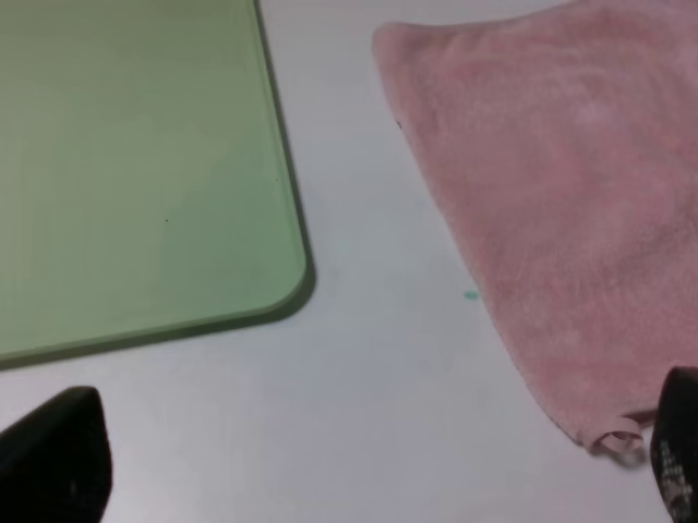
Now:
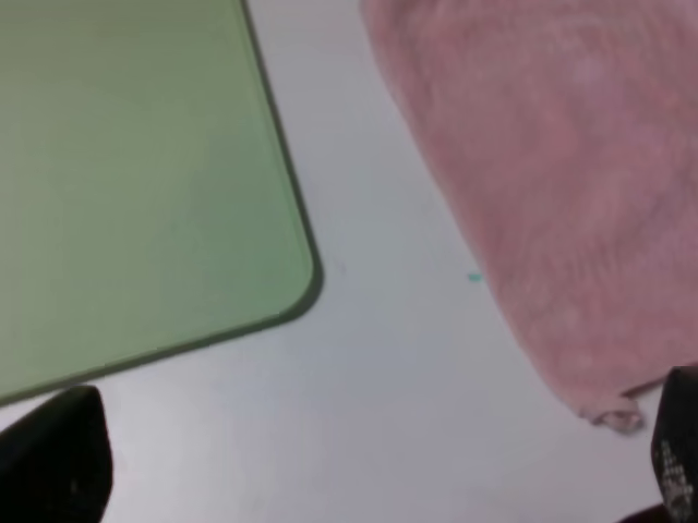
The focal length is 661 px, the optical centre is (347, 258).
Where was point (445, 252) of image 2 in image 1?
[442, 266]
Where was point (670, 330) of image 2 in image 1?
[673, 360]
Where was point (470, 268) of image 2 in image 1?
[467, 287]
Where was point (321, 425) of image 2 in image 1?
[298, 425]
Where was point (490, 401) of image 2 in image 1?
[481, 416]
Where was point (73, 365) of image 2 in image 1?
[43, 342]
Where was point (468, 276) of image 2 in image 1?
[464, 294]
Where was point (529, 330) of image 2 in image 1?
[526, 348]
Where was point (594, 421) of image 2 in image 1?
[593, 447]
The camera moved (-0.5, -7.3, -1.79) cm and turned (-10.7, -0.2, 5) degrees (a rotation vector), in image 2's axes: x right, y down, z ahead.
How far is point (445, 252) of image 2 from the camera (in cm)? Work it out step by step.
In image 1: (442, 266)
Lens distortion: small
Corrected for the turn = (442, 266) rotated by (10.7, 0.2, -5) degrees = (441, 133)
Disparity in y = 133 - 252 = -119 px
Pixels from centre = 133 - 258 = -125 px
Depth = (focal length * move down - pixels from centre * move ahead) / disparity = (661 * (-7.3) - (-125) * (-1.79)) / (-119) = (-4825.3 - 223.75) / (-119) = -5049.05 / (-119) = 42.4 cm
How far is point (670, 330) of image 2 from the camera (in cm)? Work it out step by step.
In image 1: (673, 360)
Lens distortion: small
Corrected for the turn = (673, 360) rotated by (10.7, 0.2, -5) degrees = (676, 207)
Disparity in y = 207 - 330 = -123 px
Pixels from centre = 207 - 258 = -51 px
Depth = (focal length * move down - pixels from centre * move ahead) / disparity = (661 * (-7.3) - (-51) * (-1.79)) / (-123) = (-4825.3 - 91.29) / (-123) = -4916.59 / (-123) = 40.0 cm
